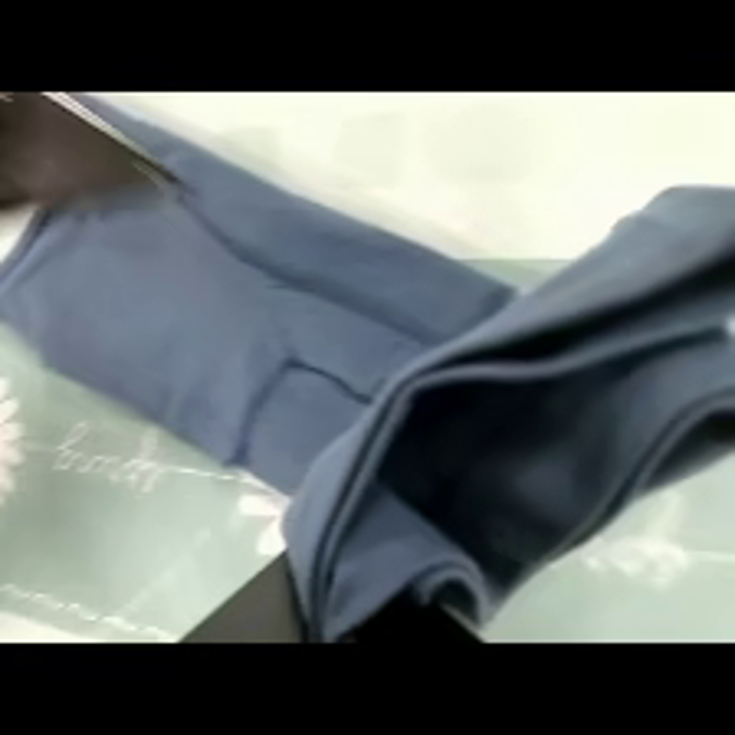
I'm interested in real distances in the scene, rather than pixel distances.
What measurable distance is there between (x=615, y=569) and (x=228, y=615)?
0.940 feet

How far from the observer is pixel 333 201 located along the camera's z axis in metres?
0.433

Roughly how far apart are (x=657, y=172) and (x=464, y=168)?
9.4cm

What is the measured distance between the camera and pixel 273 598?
15.0 centimetres

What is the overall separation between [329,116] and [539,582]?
0.927ft

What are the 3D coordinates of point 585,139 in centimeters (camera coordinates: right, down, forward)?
(13.0, -13.1, 36.7)

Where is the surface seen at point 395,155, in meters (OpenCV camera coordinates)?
(0.042, -0.139, 0.414)

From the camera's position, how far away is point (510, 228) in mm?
387

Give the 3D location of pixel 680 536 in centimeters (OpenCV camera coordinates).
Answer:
(17.1, 6.1, 35.7)

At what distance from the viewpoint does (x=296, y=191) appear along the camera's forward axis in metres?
0.443

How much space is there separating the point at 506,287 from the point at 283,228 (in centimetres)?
13.3

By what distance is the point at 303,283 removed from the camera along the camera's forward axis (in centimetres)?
43.0

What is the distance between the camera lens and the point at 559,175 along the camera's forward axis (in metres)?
0.374

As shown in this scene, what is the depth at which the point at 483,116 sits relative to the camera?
1.278 ft

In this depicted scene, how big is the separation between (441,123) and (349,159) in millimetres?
55

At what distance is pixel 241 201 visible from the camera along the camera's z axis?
0.444 m

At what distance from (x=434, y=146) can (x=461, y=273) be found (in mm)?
71

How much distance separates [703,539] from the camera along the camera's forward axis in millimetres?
352
